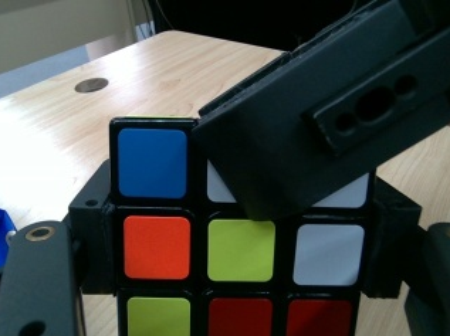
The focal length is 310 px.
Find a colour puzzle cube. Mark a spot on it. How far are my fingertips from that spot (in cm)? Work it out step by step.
Where the fingertips would meet: pixel (222, 175), depth ~ 11.2 cm
Colour puzzle cube: pixel (222, 277), depth ~ 7.8 cm
Forward = object depth - fingertip depth = 7.8 - 11.2 = -3.4 cm
Right of the fingertips ~ -0.3 cm
Down from the fingertips ~ 2.5 cm
Straight-line distance = sqrt(forward**2 + right**2 + down**2) = sqrt((-3.4)**2 + (-0.3)**2 + 2.5**2) = 4.2 cm
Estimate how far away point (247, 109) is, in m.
0.067
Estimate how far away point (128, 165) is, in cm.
7.5
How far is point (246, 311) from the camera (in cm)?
7.9
